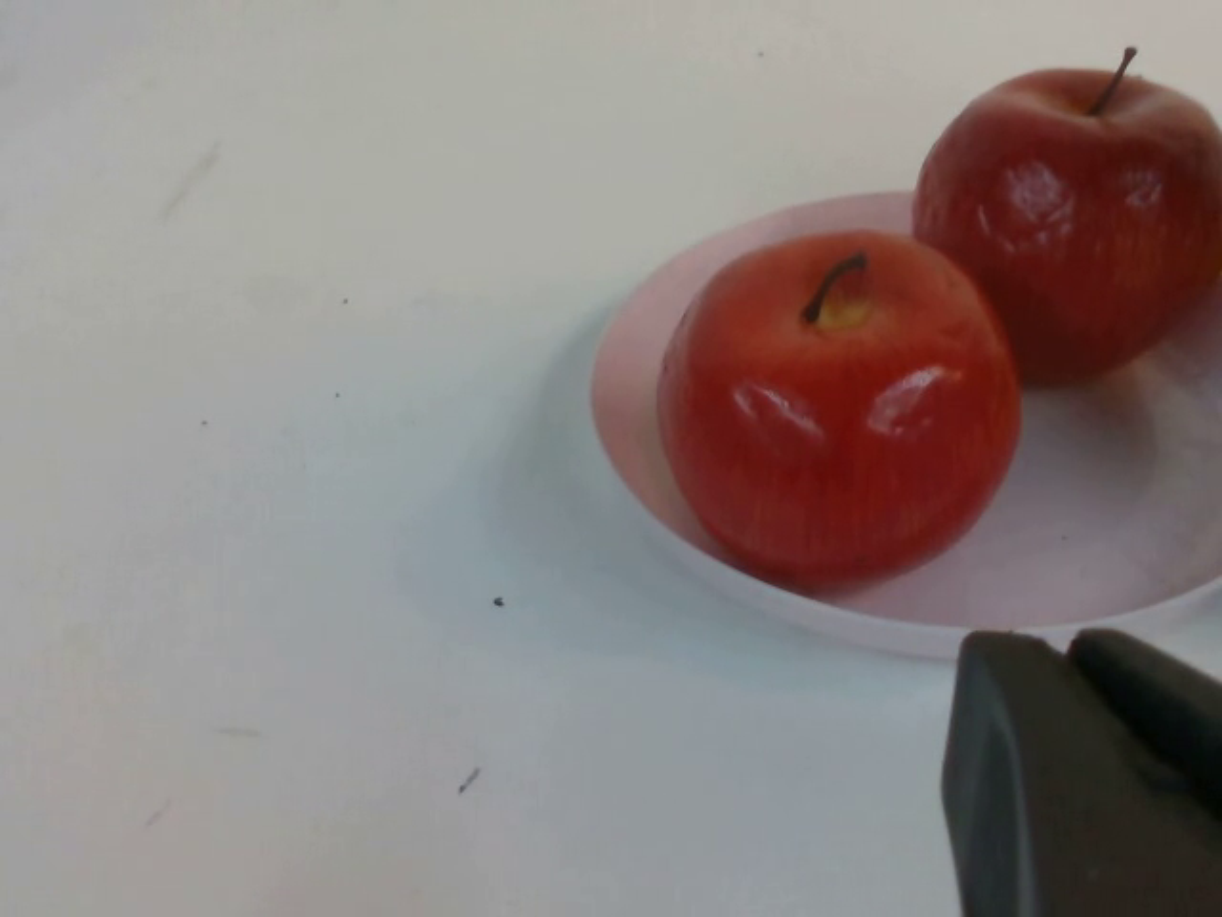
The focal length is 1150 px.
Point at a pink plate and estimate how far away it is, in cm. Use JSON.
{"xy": [1100, 530], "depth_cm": 28.6}
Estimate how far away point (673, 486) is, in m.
0.307
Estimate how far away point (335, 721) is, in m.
0.274
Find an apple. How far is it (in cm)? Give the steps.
Pixel: (837, 383)
Edge pixels: (666, 459), (1010, 356)
Size in pixels = sqrt((1010 - 666)^2 + (459 - 356)^2) = 359 px
Physical size ≈ 7.5 cm
Distance from the camera = focal length * physical size / size in pixels = 1150 * 7.5 / 359 = 24.0 cm
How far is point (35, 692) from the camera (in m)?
0.292
